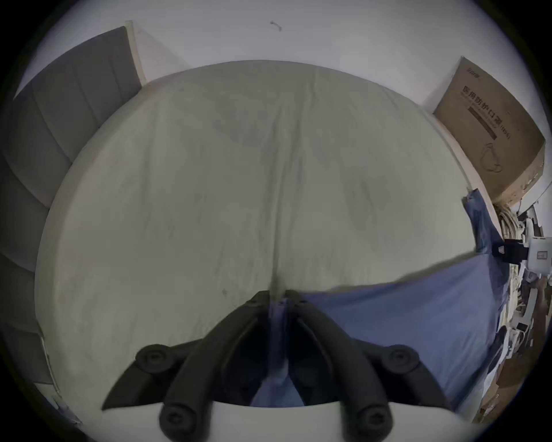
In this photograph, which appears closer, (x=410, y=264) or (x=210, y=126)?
(x=410, y=264)

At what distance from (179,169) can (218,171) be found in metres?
0.05

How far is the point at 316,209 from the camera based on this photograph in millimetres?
141

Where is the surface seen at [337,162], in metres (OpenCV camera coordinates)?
(0.069, -0.067, 0.170)

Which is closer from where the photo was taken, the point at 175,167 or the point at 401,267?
the point at 401,267

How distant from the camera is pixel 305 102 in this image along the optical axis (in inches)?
9.27

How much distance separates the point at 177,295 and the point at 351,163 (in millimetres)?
216

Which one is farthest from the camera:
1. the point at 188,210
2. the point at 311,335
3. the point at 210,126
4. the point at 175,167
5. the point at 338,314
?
the point at 210,126

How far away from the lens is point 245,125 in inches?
7.50

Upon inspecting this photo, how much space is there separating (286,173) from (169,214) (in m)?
0.12

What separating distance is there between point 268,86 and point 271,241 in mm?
327

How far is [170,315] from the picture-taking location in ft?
0.31

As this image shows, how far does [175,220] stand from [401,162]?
0.978 ft

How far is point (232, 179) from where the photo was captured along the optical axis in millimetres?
149

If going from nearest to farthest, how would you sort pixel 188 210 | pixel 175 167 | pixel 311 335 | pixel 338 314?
pixel 311 335
pixel 338 314
pixel 188 210
pixel 175 167

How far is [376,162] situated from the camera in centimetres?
18.0

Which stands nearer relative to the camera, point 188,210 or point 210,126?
point 188,210

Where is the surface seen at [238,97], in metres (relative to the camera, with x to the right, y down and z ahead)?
(-0.069, -0.225, 0.235)

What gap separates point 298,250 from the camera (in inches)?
4.91

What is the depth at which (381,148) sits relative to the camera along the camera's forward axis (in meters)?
0.20

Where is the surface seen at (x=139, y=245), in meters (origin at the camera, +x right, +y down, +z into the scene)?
(-0.125, 0.022, 0.115)

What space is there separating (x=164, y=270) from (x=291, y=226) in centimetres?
11.1

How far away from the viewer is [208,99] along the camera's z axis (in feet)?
0.76
